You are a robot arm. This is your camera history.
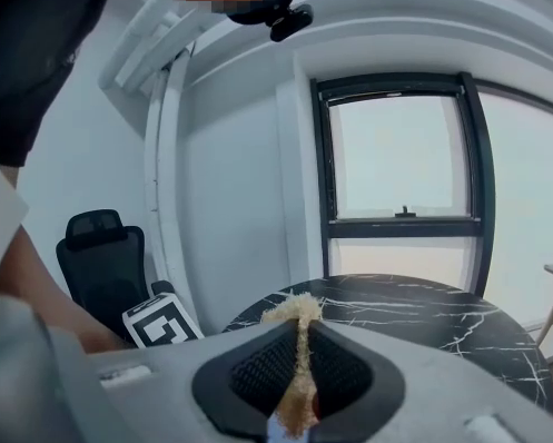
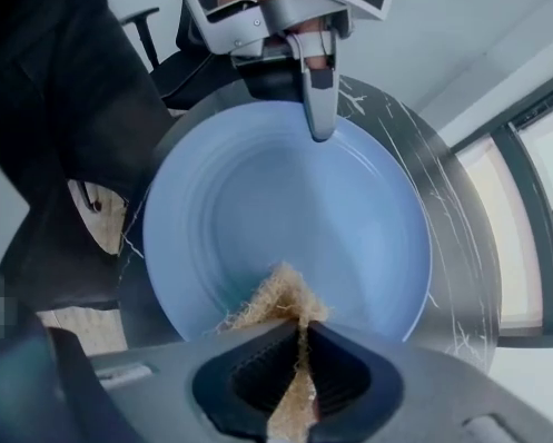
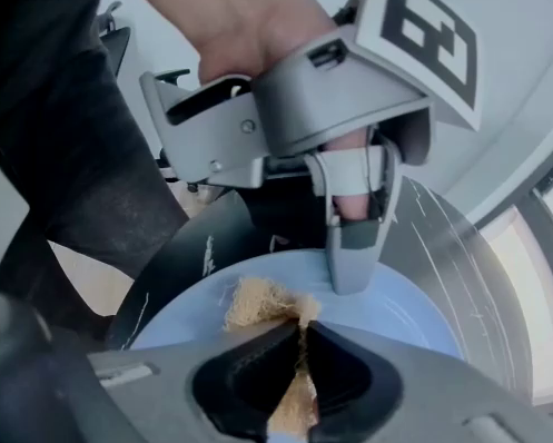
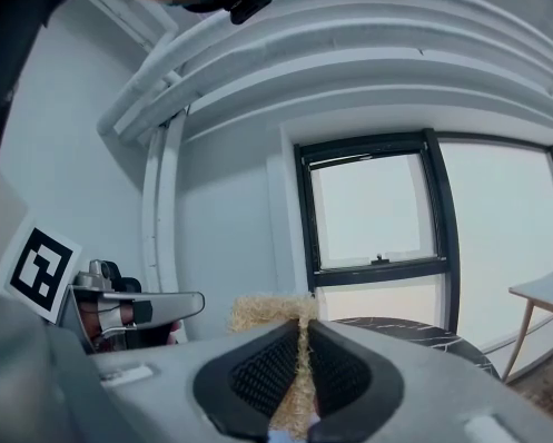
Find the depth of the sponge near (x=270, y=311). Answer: Roughly 110mm
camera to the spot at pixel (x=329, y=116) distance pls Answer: Roughly 823mm
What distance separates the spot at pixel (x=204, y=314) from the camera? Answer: Roughly 940mm
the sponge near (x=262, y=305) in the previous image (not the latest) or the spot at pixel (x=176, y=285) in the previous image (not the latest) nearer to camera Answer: The sponge near (x=262, y=305) in the previous image (not the latest)
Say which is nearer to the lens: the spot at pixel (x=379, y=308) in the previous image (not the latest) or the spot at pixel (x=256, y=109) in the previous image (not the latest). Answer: The spot at pixel (x=256, y=109) in the previous image (not the latest)
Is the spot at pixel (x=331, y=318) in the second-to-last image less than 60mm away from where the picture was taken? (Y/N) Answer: N
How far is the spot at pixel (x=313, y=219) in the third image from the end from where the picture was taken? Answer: Roughly 154mm
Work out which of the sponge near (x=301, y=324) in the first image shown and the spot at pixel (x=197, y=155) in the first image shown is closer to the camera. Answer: The sponge near (x=301, y=324) in the first image shown
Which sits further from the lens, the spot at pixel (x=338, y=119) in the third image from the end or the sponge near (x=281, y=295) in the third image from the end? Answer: The spot at pixel (x=338, y=119) in the third image from the end
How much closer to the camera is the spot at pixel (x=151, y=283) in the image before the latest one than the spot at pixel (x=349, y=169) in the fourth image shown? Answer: 927mm
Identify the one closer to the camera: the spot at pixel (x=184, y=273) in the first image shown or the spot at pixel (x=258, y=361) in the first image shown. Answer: The spot at pixel (x=258, y=361) in the first image shown
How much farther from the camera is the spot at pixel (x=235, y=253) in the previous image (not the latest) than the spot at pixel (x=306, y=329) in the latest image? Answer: 47mm
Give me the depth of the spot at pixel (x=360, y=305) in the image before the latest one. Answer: Roughly 117mm
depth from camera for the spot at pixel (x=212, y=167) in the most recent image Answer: Roughly 1032mm
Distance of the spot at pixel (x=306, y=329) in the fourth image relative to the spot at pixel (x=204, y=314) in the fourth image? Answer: Roughly 1092mm
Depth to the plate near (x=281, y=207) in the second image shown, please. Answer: Roughly 153mm
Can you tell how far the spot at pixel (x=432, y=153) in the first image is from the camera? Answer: Roughly 661mm
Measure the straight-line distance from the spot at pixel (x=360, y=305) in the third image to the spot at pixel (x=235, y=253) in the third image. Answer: Roughly 116mm
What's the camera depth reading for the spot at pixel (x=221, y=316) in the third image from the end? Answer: Roughly 114mm
